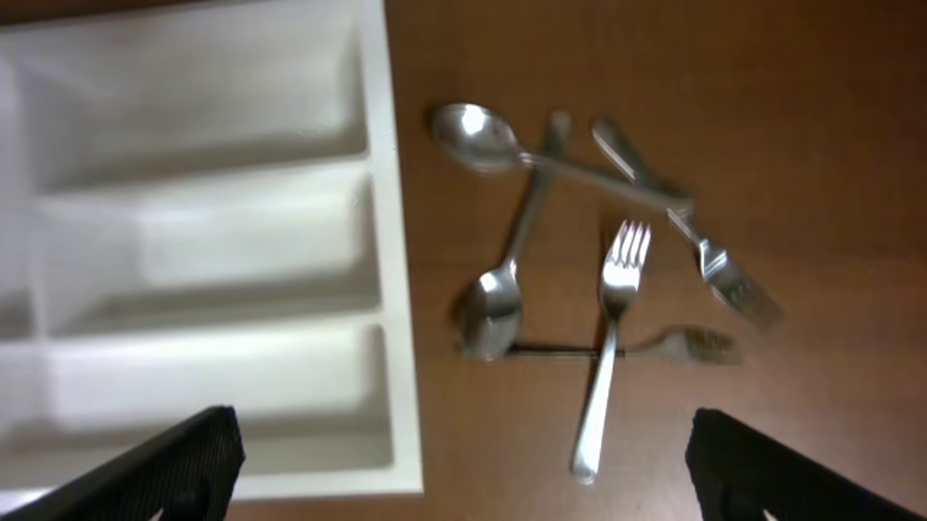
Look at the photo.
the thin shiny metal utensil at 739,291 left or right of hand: right
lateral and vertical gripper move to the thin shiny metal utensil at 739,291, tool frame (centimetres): 20 right and 9 down
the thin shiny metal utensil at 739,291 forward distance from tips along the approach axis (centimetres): 23
